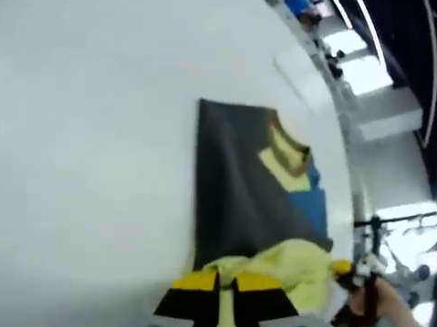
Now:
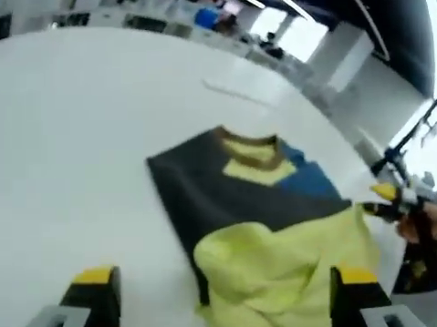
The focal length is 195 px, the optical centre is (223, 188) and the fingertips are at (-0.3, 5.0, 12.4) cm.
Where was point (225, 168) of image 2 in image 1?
[262, 153]
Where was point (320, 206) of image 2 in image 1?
[312, 233]
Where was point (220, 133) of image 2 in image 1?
[272, 117]
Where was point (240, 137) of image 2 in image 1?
[283, 131]
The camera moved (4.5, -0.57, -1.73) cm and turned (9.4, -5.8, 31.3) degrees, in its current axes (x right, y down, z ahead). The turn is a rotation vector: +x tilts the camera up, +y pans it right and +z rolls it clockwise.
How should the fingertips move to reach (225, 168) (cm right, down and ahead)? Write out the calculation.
Match in image 1: (262, 153)
Lens distortion: small
With the camera's turn undone = (262, 153) rotated by (-9.4, 5.8, -31.3) degrees = (265, 163)
Disparity in x = 265 − 225 = 40 px
Pixels from centre = 265 − 223 = 42 px
Depth = (focal length × move right − pixels from centre × move ahead) / disparity = (195 × 4.5 − 42 × (-1.73)) / 40 = (877.5 − (-72.66)) / 40 = 950.16 / 40 = 23.8 cm
Right of the camera ≈ 0.3 cm
Down from the camera ≈ -2.3 cm
Offset = (right, down, depth) − fingertips = (0.3, -2.3, 23.8) − (-0.3, 5.0, 12.4) = (0.6, -7.3, 11.4) cm
Between the fingers? no
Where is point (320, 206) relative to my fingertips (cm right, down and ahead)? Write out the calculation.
Match in image 1: (312, 233)
Lens distortion: large, but it has little effect on this depth
With the camera's turn undone = (312, 233) rotated by (-9.4, 5.8, -31.3) degrees = (360, 206)
Disparity in x = 360 − 320 = 40 px
Pixels from centre = 360 − 223 = 137 px
Depth = (focal length × move right − pixels from centre × move ahead) / disparity = (195 × 4.5 − 137 × (-1.73)) / 40 = (877.5 − (-237.01)) / 40 = 1114.51 / 40 = 27.9 cm
Right of the camera ≈ 15.3 cm
Down from the camera ≈ 2.9 cm
Offset = (right, down, depth) − fingertips = (15.3, 2.9, 27.9) − (-0.3, 5.0, 12.4) = (15.6, -2.1, 15.5) cm
Between the fingers? no
